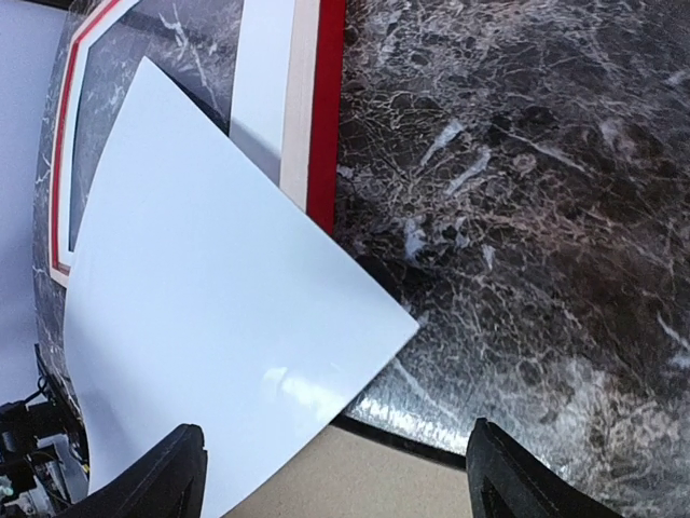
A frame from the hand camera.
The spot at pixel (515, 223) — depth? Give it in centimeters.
About 12.3 centimeters from the camera.
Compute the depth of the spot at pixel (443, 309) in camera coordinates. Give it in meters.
The depth is 0.140 meters.
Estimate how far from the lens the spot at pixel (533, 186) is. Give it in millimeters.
It's 118 millimeters away.
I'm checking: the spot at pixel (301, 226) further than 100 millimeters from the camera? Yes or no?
yes
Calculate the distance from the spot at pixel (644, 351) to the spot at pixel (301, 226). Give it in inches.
That's roughly 5.8 inches.
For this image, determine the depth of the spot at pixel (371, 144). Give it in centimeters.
About 15.3 centimeters from the camera.
